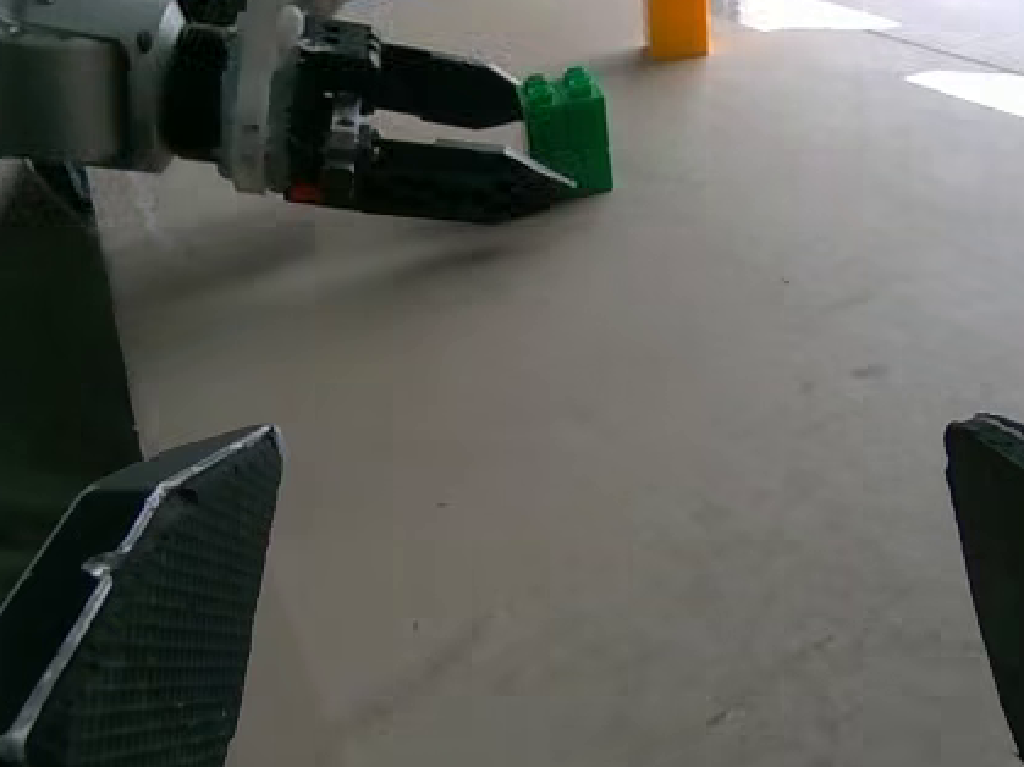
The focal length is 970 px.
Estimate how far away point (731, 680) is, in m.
0.186
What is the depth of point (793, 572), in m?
0.206
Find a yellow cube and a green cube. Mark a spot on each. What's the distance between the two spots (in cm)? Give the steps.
Yellow cube: pixel (673, 10), depth ≈ 49.9 cm
Green cube: pixel (570, 128), depth ≈ 36.1 cm
Offset across the image ≈ 10.9 cm
Depth offset = 49.9 - 36.1 = 13.8 cm
Straight-line distance = sqrt(offset across the image^2 + depth offset^2) = sqrt(10.9^2 + 13.8^2) = 17.6 cm
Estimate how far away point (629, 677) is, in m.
0.190
